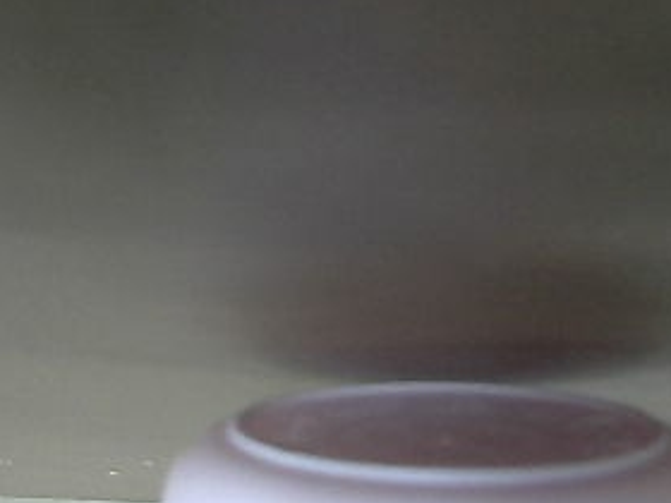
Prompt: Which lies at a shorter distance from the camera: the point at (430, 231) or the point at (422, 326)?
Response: point at (430, 231)

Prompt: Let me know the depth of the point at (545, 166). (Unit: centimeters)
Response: 6

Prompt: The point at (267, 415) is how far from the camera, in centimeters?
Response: 11

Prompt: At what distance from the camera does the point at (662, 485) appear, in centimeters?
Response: 10

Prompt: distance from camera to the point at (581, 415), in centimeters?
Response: 11

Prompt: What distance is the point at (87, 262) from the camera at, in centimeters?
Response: 8

